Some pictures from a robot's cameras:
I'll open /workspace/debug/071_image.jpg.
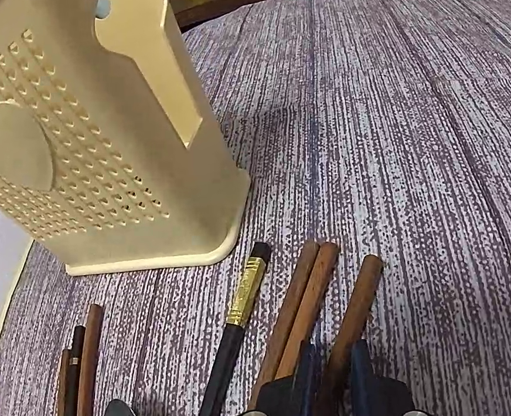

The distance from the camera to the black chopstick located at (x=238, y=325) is 143 mm.
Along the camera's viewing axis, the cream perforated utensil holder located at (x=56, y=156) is 132 mm out.
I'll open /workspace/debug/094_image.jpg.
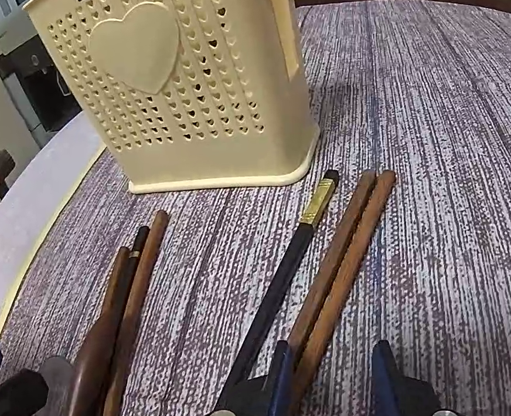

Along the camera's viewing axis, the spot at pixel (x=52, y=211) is 285 mm out.
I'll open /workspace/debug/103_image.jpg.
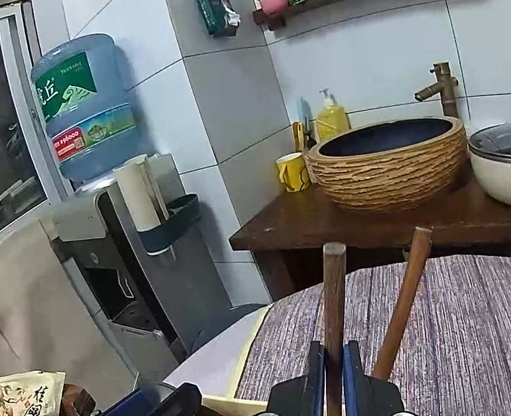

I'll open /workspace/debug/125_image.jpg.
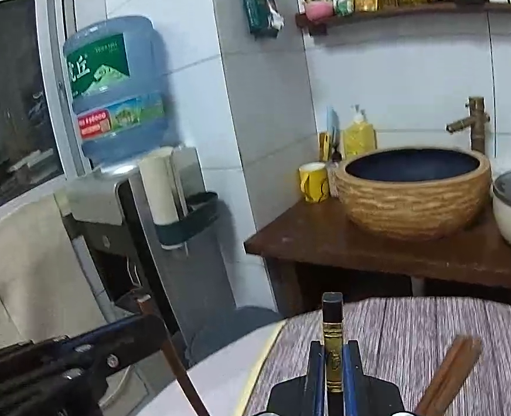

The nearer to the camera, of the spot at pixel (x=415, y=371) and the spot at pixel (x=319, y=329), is the spot at pixel (x=415, y=371).
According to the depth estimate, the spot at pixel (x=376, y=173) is 948 mm from the camera.
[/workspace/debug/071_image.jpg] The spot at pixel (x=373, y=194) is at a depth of 166 mm.
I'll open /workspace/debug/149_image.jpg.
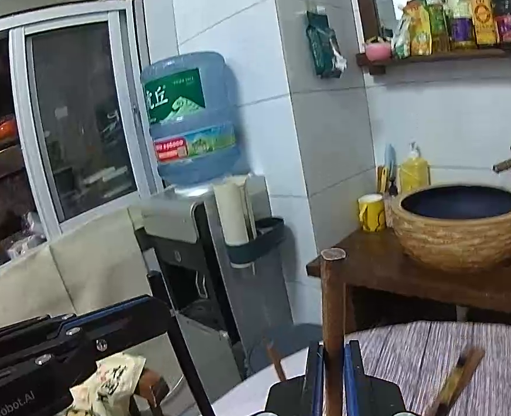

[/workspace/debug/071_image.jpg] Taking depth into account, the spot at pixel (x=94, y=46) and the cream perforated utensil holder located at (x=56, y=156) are 53 mm apart.
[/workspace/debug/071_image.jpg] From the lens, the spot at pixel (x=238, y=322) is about 143 mm away.
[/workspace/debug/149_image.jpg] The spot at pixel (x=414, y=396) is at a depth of 457 mm.
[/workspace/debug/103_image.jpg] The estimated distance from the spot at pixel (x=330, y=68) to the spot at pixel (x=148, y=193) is 671 mm.
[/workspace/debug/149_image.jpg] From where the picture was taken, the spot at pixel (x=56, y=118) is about 1051 mm away.
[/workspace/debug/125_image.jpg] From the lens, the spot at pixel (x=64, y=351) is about 137 mm away.
